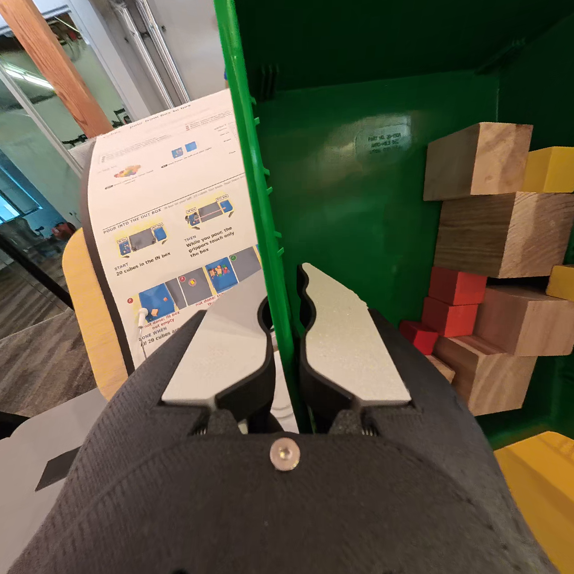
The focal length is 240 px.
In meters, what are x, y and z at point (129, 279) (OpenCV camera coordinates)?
(-0.187, -0.009, 0.285)

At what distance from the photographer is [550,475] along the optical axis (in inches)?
9.44

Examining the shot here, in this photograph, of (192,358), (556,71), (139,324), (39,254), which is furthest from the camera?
(39,254)

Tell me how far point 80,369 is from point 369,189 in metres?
2.410

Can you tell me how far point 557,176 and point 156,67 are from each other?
14.886ft

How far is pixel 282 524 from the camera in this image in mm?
40

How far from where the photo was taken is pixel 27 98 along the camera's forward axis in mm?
2616

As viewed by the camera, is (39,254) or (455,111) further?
(39,254)

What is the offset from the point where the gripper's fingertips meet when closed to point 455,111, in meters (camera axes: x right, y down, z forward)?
(0.115, -0.110, 0.022)

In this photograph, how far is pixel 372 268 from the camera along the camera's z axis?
0.179 metres

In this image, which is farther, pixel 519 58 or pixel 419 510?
pixel 519 58

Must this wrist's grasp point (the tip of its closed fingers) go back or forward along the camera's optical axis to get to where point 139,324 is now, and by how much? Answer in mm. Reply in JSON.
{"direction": "forward", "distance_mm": 122}

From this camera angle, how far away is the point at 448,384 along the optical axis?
67 millimetres

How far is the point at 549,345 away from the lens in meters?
0.150

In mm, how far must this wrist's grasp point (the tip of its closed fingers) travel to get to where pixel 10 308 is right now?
4913

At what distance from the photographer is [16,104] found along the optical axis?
2.779 metres

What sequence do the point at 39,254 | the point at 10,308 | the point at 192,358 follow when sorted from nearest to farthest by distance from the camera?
the point at 192,358
the point at 10,308
the point at 39,254

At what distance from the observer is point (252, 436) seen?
52 mm

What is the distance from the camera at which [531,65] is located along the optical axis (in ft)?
0.489

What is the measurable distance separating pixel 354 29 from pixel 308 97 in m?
0.039

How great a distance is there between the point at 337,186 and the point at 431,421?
0.147 meters

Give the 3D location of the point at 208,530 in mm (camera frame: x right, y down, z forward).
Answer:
(-13, 40, 40)

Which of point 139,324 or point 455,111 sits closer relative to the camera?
point 455,111

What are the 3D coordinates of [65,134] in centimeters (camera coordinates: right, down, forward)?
(-265.7, -182.3, 288.2)

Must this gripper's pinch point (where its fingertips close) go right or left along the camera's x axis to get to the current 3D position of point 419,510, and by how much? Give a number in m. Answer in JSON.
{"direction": "right", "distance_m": 0.023}

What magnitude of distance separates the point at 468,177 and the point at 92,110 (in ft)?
8.782

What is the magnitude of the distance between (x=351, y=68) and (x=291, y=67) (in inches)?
1.49
